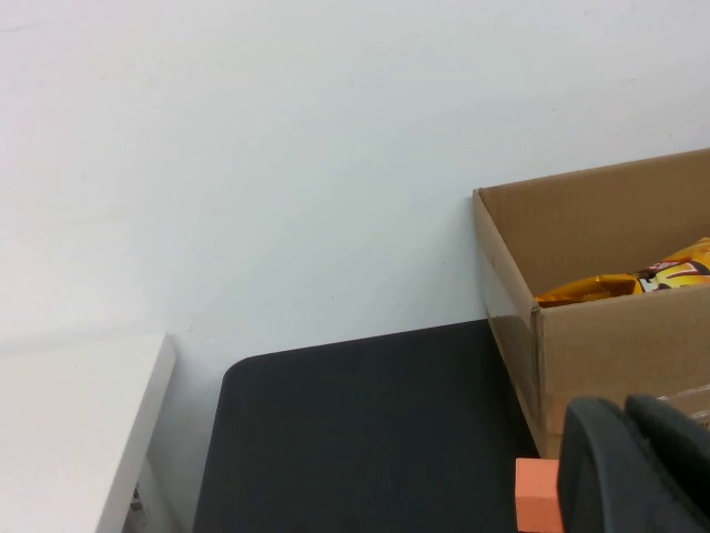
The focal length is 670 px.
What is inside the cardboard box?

A shiny yellow packet

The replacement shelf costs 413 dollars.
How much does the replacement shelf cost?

The replacement shelf costs 413 dollars.

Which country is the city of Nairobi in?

Kenya

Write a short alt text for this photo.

A robot gripper reaches toward an orange block beside an open cardboard box on a black surface.

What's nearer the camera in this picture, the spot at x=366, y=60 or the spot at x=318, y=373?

It's the spot at x=366, y=60.

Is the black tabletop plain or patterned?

Plain black

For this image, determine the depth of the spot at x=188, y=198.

64.8 cm, roughly.

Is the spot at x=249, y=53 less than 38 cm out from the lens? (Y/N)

N.

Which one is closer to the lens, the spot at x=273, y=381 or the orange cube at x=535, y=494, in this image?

That would be the orange cube at x=535, y=494.

